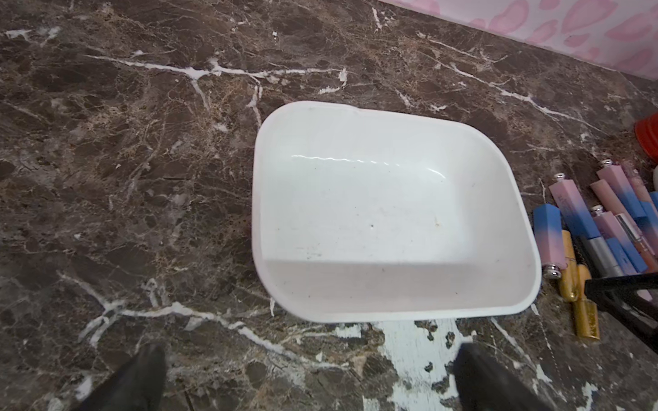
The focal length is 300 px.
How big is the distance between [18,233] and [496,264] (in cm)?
40.1

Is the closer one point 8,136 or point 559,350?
point 8,136

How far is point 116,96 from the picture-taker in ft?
0.896

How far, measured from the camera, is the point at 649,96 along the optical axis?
1.921ft

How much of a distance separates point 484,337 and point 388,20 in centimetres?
40.1

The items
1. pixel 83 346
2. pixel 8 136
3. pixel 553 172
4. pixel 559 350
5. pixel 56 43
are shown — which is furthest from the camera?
pixel 553 172

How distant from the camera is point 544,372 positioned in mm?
316

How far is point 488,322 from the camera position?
0.314 m

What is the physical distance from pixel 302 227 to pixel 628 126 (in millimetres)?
592

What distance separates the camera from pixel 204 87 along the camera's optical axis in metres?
0.305

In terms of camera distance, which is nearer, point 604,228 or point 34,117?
point 34,117

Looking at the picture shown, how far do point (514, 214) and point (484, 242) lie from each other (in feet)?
0.132

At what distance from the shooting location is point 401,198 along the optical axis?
32.8 centimetres

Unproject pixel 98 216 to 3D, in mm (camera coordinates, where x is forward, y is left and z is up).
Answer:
(236, 187, -8)

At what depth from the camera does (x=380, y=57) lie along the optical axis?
1.320 feet

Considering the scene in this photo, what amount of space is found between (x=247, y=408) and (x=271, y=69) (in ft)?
1.009

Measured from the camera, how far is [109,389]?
72 millimetres

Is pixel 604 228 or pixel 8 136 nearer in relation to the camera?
pixel 8 136

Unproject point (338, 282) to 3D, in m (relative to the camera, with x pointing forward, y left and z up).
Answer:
(0.275, -0.007, -0.063)

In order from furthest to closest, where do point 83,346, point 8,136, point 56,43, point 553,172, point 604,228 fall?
point 553,172 → point 604,228 → point 56,43 → point 8,136 → point 83,346

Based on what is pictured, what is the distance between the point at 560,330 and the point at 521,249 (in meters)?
0.124

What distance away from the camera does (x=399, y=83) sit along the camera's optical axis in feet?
1.301

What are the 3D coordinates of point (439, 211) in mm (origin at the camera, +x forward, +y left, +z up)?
(338, -119, -5)
